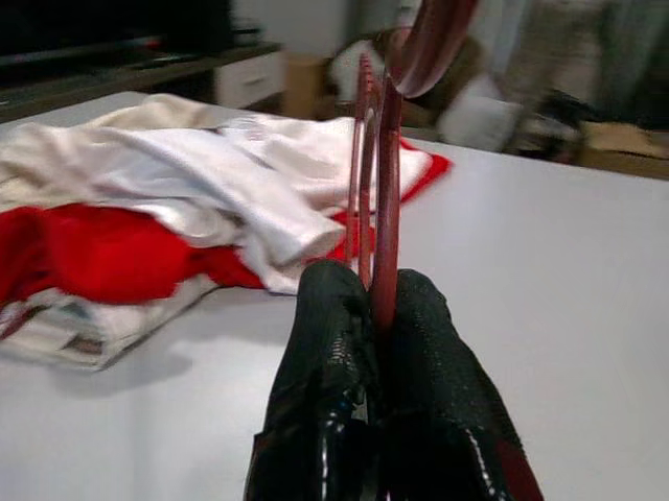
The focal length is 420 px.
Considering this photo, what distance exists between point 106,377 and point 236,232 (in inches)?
4.89

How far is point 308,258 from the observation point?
338 millimetres

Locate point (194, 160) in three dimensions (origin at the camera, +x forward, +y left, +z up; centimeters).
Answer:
(30.6, 9.8, 6.4)

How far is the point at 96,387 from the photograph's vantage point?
258mm

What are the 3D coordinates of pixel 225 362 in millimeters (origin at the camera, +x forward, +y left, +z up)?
(279, 69, -75)

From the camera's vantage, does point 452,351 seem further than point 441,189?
No

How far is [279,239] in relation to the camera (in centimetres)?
29.1

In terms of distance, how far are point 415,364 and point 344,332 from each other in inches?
0.47

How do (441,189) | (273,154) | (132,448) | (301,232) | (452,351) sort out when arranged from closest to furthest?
1. (452,351)
2. (132,448)
3. (301,232)
4. (273,154)
5. (441,189)

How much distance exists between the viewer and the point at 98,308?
254 millimetres

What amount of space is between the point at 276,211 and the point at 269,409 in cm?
25.0

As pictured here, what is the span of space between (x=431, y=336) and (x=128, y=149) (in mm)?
301

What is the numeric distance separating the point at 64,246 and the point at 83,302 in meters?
0.037

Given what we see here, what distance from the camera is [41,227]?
0.898ft

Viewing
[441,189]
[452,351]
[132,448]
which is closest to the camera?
[452,351]

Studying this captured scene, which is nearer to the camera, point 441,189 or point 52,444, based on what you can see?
point 52,444

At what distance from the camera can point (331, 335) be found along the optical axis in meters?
0.066

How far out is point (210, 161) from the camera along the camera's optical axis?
31.4cm

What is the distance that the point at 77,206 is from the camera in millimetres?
313

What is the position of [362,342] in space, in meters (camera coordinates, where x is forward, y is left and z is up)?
(0.067, -0.005, -0.015)

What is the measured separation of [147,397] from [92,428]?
1.22 inches

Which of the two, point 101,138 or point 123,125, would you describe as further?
point 123,125

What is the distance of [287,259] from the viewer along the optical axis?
29.3cm
